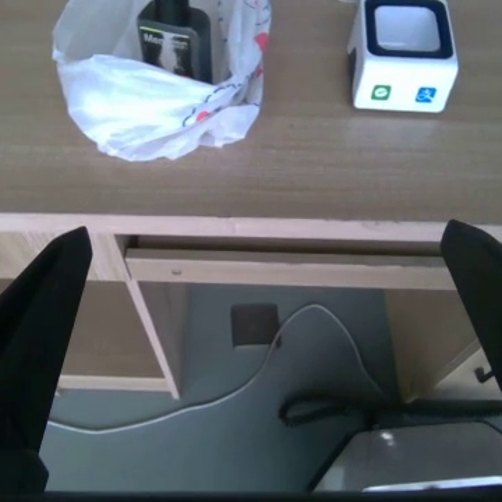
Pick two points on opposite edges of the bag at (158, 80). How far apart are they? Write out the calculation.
True size: about 19.7 cm
Endpoints: (60, 80), (262, 80)
Size in pixels = 262 - 60 = 202 px
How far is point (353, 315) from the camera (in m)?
1.11
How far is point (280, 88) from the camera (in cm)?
50.9
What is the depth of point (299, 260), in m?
0.51
